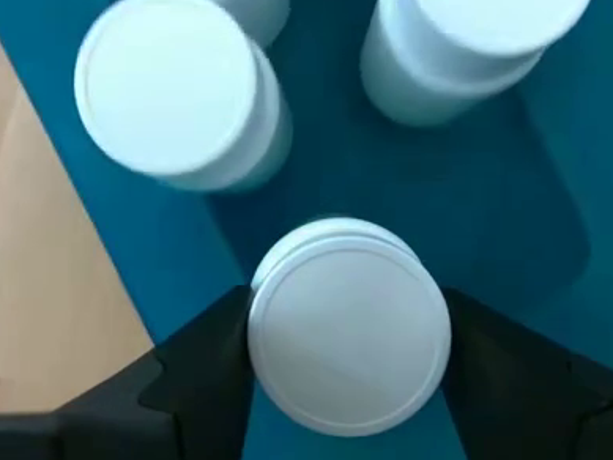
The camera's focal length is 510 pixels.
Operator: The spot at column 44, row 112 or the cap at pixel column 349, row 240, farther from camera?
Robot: The spot at column 44, row 112.
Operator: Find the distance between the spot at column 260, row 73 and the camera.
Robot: Roughly 3.9 inches.
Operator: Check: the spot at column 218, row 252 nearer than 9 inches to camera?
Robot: Yes.
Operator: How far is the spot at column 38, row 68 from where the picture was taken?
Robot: Roughly 6.4 inches.
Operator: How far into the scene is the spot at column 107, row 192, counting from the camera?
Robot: Roughly 6.5 inches.
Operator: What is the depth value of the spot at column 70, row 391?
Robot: Roughly 6.8 inches.
